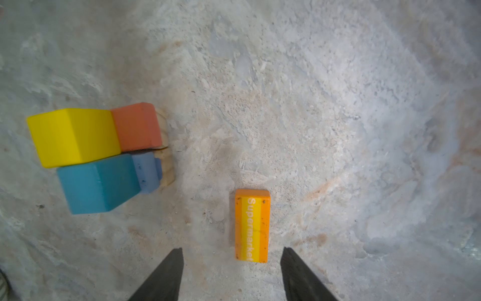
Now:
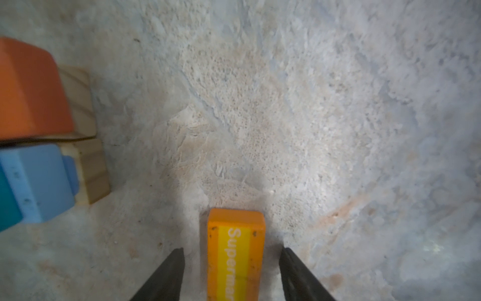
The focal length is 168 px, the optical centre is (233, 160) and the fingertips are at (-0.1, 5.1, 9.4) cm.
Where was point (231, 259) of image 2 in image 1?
[249, 218]
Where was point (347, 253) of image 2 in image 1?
[328, 218]
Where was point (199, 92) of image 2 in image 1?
[228, 118]
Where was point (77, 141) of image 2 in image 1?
[162, 150]
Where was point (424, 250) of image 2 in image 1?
[382, 215]
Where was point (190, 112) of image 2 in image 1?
[223, 130]
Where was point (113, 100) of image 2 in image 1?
[178, 125]
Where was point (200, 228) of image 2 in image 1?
[229, 202]
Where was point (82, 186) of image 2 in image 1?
[164, 174]
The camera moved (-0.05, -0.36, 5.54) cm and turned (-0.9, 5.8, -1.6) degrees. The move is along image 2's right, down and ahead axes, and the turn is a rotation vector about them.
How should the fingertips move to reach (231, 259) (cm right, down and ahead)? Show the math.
Match in image 1: (249, 218)
Lens distortion: small
With the camera's turn undone = (249, 218) rotated by (0.9, -5.8, 1.6) degrees = (230, 215)
Disparity in y = 215 - 259 = -44 px
Pixels from centre = 215 - 160 = 55 px
Depth = (focal length · move down - pixels from centre · move ahead) / disparity = (168 · (-0.36) - 55 · 5.54) / (-44) = (-60.48 - 304.7) / (-44) = -365.18 / (-44) = 8.3 cm
Right of the camera ≈ -0.1 cm
Down from the camera ≈ 4.6 cm
Offset = (right, down, depth) - fingertips = (-0.1, 4.6, 8.3) - (-0.1, 5.1, 9.4) = (0.0, -0.5, -1.1) cm
If I closed now, would that point be between the fingertips? yes
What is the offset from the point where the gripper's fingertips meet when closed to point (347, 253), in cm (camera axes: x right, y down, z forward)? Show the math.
Match in image 1: (328, 218)
Lens distortion: small
With the camera's turn undone = (328, 218) rotated by (0.9, -5.8, 1.6) degrees = (305, 215)
Disparity in x = 305 - 347 = -42 px
Pixels from centre = 305 - 233 = 72 px
Depth = (focal length · move right - pixels from centre · move ahead) / disparity = (168 · (-0.05) - 72 · 5.54) / (-42) = (-8.4 - 398.88) / (-42) = -407.28 / (-42) = 9.7 cm
Right of the camera ≈ 6.6 cm
Down from the camera ≈ 5.0 cm
Offset = (right, down, depth) - fingertips = (6.6, 5.0, 9.7) - (-0.1, 5.1, 9.4) = (6.7, -0.1, 0.3) cm
If I closed now, would that point be between the fingertips? no
